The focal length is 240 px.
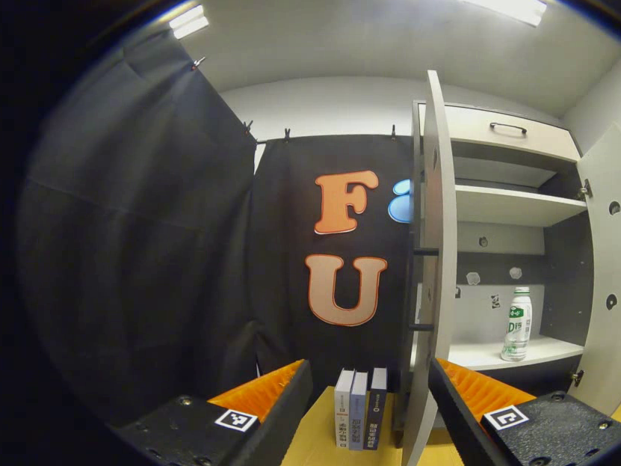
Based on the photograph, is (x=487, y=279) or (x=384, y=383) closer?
(x=384, y=383)

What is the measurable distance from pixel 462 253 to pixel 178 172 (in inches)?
37.44

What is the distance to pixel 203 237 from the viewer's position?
763 mm

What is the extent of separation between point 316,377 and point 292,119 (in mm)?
1821

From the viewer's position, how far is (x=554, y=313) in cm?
41.6

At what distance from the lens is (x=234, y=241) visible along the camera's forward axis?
0.923 meters

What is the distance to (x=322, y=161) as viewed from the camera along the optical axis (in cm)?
109.4

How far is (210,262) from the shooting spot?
0.785m

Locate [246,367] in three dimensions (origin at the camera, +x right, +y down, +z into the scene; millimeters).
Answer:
(-299, 594, 805)

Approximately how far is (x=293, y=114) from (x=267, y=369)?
5.997 feet

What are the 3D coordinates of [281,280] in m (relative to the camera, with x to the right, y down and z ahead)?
(-0.126, 0.219, 0.967)

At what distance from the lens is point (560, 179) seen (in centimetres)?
43.8

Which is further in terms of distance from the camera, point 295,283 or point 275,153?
point 275,153

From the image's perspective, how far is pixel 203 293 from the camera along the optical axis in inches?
29.04

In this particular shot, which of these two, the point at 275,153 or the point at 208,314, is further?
the point at 275,153

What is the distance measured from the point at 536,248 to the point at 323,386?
1.067m

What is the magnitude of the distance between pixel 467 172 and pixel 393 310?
640 millimetres

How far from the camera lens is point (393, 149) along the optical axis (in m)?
1.034

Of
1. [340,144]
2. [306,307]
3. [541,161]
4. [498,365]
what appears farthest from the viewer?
[340,144]

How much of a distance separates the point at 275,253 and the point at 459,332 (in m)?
0.776

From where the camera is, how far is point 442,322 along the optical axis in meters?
0.200

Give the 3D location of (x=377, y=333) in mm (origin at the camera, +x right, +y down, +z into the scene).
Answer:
(243, 444, 820)

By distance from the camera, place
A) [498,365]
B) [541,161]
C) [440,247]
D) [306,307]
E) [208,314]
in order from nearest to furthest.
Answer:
[440,247] → [498,365] → [541,161] → [208,314] → [306,307]
